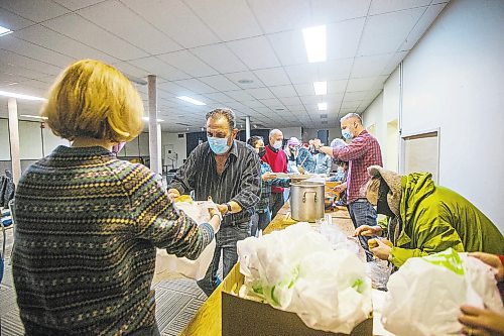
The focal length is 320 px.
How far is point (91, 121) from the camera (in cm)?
103.9
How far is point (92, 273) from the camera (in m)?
0.98
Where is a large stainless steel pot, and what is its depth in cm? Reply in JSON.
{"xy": [306, 201], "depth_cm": 227.1}
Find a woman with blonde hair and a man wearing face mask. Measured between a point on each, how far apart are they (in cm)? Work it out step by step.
Woman with blonde hair: at (95, 217), depth ≈ 97.6 cm
Man wearing face mask: at (223, 186), depth ≈ 224.9 cm
Gap across the image ≈ 27.9 cm
Depth gap = 224.9 − 97.6 = 127.3 cm
Straight-line distance = √(gap across the image² + depth gap²) = √(27.9² + 127.3²) = 130.3 cm
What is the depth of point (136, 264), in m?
1.07
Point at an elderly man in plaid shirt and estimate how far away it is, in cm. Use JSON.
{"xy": [357, 171], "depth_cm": 322.8}
